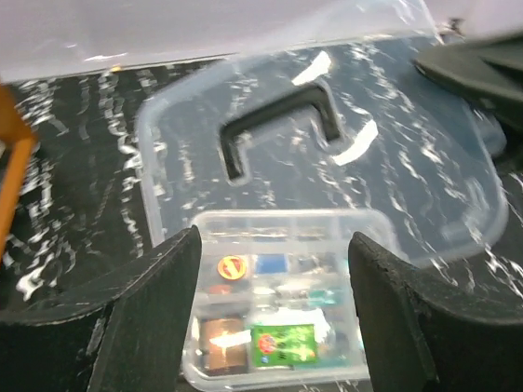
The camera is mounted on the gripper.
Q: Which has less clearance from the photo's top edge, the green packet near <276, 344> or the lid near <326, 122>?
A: the lid
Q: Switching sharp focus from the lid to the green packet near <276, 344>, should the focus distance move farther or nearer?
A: farther
